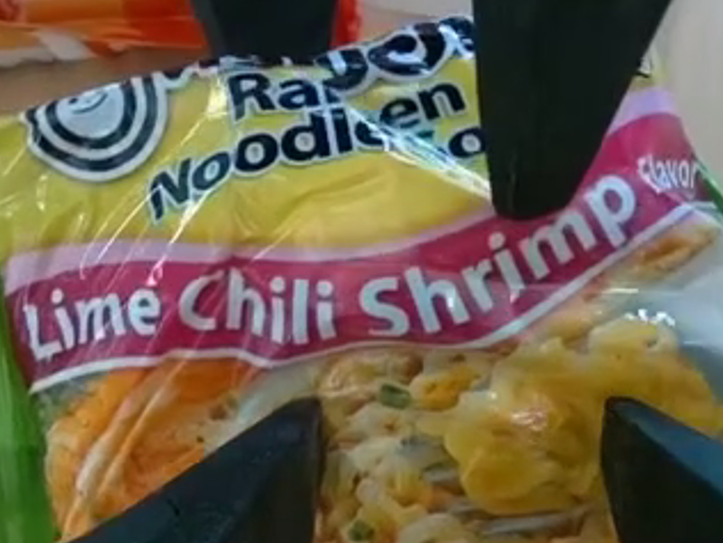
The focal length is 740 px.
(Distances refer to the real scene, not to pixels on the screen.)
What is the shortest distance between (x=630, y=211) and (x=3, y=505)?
0.383 ft

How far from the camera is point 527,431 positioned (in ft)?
0.369

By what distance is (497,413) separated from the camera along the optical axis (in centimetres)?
11.4

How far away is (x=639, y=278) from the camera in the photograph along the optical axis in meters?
0.117

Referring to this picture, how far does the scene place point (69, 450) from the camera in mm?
119

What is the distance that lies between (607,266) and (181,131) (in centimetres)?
7.6

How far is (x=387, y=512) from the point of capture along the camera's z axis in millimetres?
113

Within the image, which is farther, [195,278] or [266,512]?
[195,278]

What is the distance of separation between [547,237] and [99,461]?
8.0 cm

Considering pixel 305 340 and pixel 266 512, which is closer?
pixel 266 512

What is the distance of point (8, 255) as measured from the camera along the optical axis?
132mm

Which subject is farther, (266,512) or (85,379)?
(85,379)

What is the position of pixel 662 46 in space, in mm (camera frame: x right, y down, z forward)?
(68, -50, 165)

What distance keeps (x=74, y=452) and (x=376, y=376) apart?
5.0 centimetres

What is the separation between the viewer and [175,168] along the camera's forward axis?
0.130 metres

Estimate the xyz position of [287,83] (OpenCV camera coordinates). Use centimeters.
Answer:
(-1.3, -3.3, 13.3)

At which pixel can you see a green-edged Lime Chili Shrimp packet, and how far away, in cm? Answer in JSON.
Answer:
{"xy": [383, 335], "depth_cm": 11.7}

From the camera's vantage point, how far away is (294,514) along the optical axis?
88 mm
